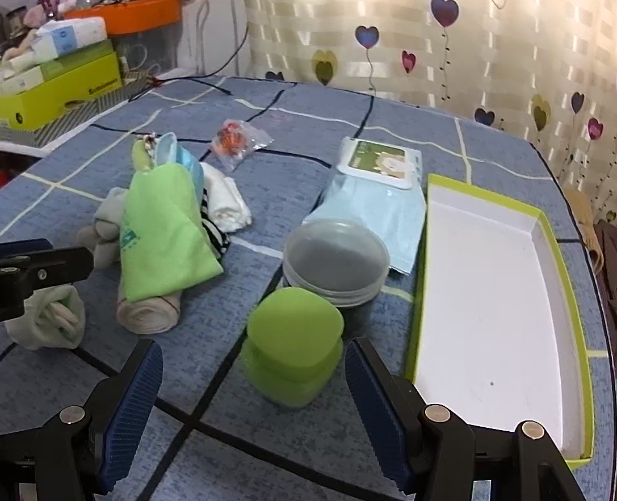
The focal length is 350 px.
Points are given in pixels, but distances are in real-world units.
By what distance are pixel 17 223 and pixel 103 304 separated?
200 millimetres

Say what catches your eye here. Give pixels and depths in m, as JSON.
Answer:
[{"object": "green jar", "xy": [290, 348], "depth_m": 0.173}]

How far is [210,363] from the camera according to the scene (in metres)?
0.220

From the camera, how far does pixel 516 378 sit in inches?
8.82

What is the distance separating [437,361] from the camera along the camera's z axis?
234 mm

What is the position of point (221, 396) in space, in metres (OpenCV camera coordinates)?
(-0.053, 0.095, 0.206)

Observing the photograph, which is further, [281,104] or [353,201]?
[281,104]

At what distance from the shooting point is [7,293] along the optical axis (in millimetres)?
91

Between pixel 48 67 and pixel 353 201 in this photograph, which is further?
pixel 48 67

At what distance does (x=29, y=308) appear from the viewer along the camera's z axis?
181mm

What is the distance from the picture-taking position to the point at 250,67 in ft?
2.218

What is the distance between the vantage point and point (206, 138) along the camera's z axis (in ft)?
1.491

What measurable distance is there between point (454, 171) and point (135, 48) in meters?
0.743

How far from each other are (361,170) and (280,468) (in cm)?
22.3

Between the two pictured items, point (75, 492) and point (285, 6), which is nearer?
point (75, 492)

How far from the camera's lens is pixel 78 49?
1.621 ft

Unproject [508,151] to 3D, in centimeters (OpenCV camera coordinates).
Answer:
(35.4, -16.8, 51.8)

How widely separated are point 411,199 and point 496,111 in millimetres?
534
